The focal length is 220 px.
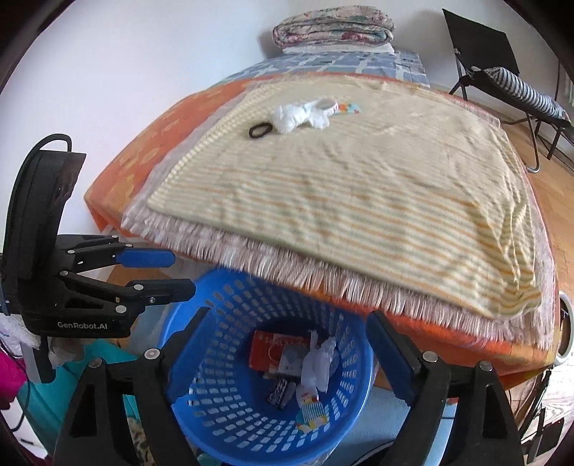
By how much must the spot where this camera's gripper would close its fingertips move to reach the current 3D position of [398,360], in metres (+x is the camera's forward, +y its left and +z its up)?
(-0.057, -0.043, -0.008)

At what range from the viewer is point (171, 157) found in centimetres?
35.2

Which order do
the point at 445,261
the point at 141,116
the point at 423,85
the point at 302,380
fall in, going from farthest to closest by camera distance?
the point at 141,116, the point at 423,85, the point at 302,380, the point at 445,261

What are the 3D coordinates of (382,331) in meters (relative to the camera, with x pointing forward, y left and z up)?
(0.090, -0.043, -0.038)

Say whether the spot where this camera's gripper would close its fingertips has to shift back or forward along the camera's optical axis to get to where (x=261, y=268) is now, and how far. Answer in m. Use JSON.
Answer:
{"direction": "forward", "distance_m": 0.070}

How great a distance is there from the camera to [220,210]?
239 mm

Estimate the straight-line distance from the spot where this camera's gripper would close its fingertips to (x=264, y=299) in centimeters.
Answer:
22.9

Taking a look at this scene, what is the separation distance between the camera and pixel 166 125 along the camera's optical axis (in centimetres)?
54.9

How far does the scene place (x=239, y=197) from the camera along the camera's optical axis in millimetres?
243

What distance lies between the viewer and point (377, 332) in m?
0.095

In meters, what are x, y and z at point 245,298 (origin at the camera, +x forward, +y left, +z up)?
(0.334, 0.066, -0.075)

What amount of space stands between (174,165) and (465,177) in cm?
43.2

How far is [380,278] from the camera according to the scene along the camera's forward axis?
16.6 centimetres

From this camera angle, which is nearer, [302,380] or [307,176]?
[307,176]

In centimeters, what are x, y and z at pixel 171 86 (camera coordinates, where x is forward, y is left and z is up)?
(68.8, 52.6, 73.6)

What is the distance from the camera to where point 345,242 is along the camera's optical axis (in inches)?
7.42

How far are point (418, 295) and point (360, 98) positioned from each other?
373mm

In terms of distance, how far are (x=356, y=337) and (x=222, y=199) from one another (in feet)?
0.698

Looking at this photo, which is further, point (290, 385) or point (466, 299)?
point (290, 385)

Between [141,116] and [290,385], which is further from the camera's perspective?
[141,116]

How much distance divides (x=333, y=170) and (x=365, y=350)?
0.193 metres

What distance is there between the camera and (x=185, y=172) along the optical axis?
300mm

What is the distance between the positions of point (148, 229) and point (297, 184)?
8.50 inches

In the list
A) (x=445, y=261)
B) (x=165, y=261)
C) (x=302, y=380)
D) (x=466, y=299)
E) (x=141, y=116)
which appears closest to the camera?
(x=466, y=299)

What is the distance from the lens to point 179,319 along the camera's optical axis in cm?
25.9

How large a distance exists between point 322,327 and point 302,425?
0.191m

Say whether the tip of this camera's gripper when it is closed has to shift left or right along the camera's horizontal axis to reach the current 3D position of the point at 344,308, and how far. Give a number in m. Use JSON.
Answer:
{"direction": "right", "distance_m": 0.045}
